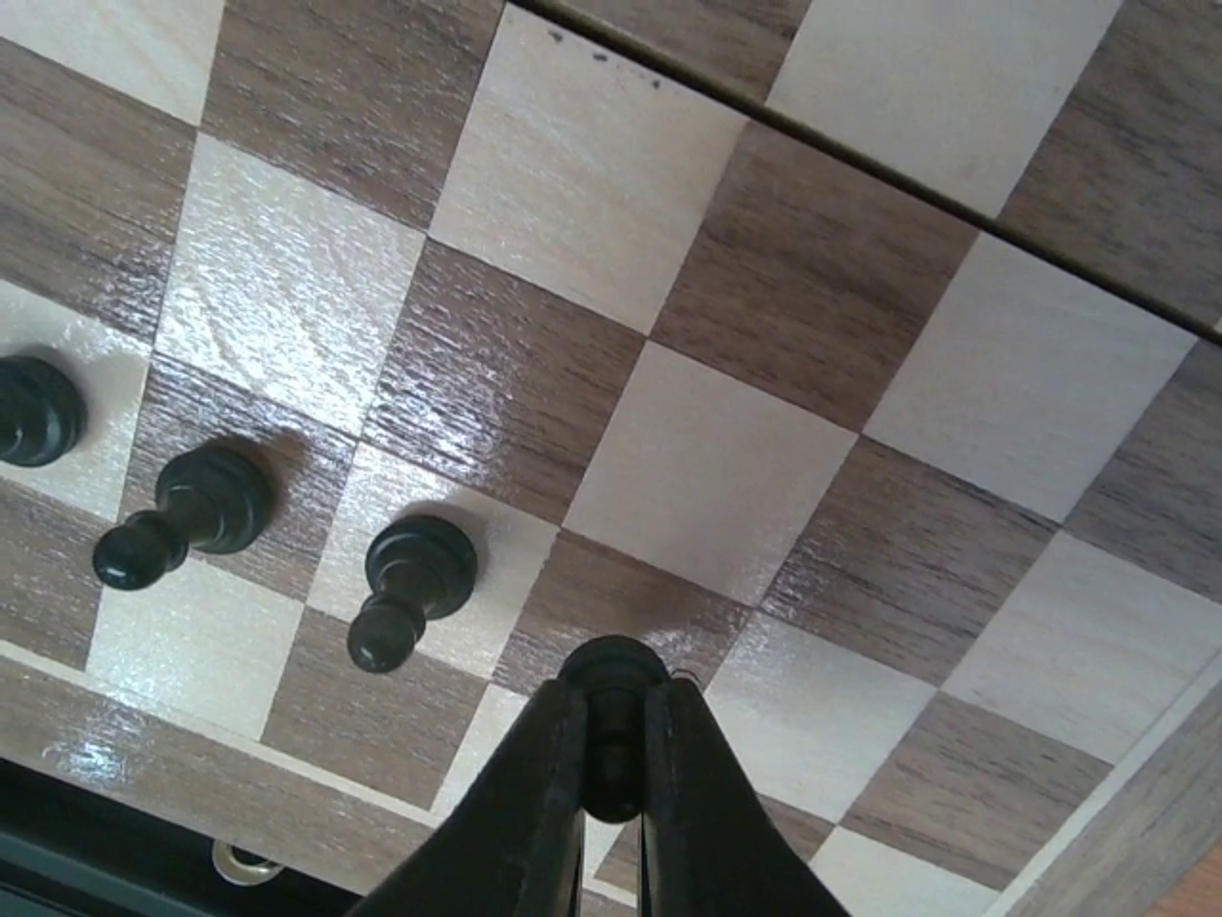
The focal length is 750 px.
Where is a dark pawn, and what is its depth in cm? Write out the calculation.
Location: (422, 562)
Edges: (366, 556), (430, 619)
Apparent span = sqrt((430 - 366)^2 + (619 - 556)^2) = 90 px
True span ≈ 1.3 cm
Depth = focal length * true span / apparent span = 750 * 1.3 / 90 = 10.8 cm
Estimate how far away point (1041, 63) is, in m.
0.08
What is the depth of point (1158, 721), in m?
0.11
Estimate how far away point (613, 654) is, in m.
0.10
